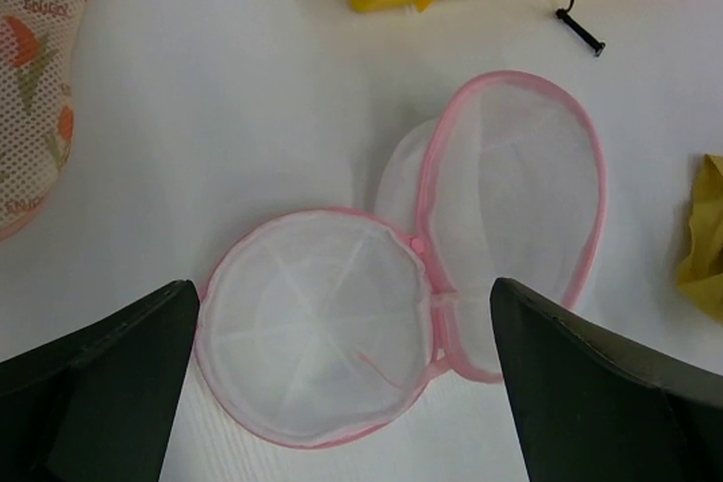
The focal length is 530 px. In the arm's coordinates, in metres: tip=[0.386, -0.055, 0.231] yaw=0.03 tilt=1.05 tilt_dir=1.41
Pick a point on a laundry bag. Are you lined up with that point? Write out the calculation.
Laundry bag: pixel (336, 309)
Where the gripper would land, going straight down: (247, 300)
Offset right in the picture ≈ 0.062 m
Offset up in the picture ≈ -0.006 m
Picture right, in the arm's axes = (cos(yaw), sin(yaw)) = (cos(0.03), sin(0.03)) = (1.000, 0.030)
Picture up, in the arm's axes = (-sin(yaw), cos(yaw)) = (-0.030, 1.000)
Move = offset right × picture right + offset up × picture up = 0.062 × (1.000, 0.030) + (-0.006) × (-0.030, 1.000) = (0.062, -0.004) m
New position = tip + move = (0.386, -0.055) + (0.062, -0.004) = (0.448, -0.059) m
Length of the move = √(0.062² + (-0.004)²) = 0.062 m
Lined up (within 0.02 m)? 0.062 ≥ 0.02, so no
